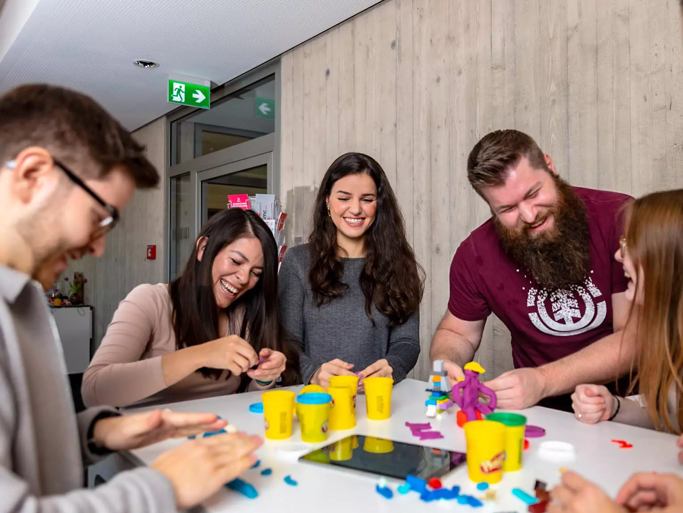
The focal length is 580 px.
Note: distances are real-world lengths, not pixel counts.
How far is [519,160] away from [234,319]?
3.75ft

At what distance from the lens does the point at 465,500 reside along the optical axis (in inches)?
35.7

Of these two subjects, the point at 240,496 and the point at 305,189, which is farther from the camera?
the point at 305,189

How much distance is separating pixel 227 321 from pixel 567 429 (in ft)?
4.12

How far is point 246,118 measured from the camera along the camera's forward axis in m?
5.18

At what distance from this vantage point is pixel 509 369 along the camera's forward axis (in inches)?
117

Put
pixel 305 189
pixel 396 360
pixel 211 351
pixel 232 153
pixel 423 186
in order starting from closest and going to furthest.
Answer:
pixel 211 351 < pixel 396 360 < pixel 423 186 < pixel 305 189 < pixel 232 153

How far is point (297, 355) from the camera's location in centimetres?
215

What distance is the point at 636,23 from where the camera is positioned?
7.69ft

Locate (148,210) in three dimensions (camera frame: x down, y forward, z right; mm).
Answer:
(-515, 6701, -2175)

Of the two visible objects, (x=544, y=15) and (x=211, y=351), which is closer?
(x=211, y=351)

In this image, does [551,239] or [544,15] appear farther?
[544,15]

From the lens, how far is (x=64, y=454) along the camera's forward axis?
0.93 metres

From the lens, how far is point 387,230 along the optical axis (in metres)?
2.31

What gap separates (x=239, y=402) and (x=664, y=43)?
6.92 feet

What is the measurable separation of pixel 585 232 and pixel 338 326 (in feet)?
3.09

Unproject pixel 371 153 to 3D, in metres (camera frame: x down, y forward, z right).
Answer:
(-0.68, 3.79, 0.20)

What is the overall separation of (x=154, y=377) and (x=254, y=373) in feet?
0.90

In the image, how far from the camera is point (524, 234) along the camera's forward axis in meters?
1.89

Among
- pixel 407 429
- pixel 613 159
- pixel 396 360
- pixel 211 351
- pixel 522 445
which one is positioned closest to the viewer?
pixel 522 445

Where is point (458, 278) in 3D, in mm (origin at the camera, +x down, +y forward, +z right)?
(81, 2152, 439)

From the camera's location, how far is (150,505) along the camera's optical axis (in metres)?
0.84

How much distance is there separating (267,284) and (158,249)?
468cm
